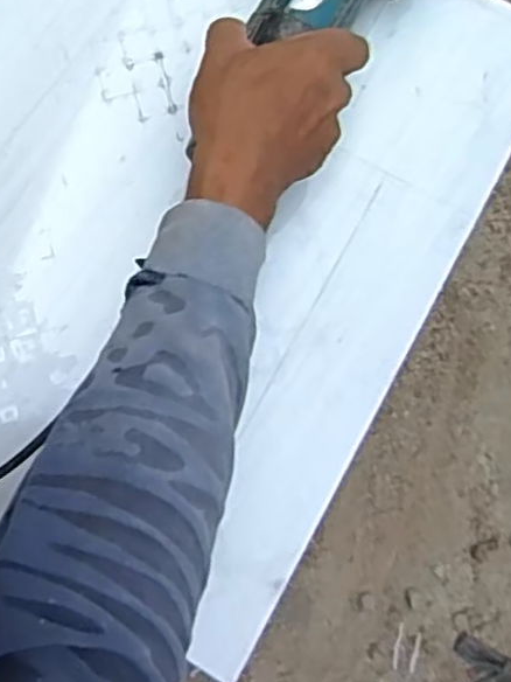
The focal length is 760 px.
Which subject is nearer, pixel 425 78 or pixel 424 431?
pixel 425 78

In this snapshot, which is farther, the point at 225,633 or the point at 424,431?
the point at 424,431

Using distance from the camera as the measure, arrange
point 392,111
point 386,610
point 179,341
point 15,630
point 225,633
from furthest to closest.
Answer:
point 386,610 > point 392,111 > point 225,633 > point 179,341 > point 15,630

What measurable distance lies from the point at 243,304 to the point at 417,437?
0.301 m

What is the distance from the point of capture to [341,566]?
61.6cm

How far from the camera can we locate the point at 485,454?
64.9 centimetres

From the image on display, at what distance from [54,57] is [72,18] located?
3.6 centimetres

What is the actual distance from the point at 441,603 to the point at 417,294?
24.5cm

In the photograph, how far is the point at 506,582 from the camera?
0.646 metres

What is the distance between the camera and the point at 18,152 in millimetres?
515

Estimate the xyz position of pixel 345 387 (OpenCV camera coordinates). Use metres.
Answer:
(0.056, 0.027, 0.522)

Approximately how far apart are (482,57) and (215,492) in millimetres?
389

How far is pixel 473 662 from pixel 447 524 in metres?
0.099

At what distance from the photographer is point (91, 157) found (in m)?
0.519

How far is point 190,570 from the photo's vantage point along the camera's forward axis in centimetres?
33.1

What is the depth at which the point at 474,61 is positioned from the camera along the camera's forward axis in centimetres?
56.3

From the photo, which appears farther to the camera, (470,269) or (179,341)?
(470,269)

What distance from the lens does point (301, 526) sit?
51.4 cm

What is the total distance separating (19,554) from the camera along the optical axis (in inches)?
12.17

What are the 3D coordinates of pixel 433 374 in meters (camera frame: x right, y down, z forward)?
(0.136, 0.022, 0.641)

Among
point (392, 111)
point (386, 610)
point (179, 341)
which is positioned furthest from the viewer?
point (386, 610)

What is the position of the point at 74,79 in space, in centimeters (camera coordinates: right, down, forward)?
(-13.1, -19.0, 52.4)

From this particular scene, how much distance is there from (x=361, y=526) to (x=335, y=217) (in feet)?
0.788
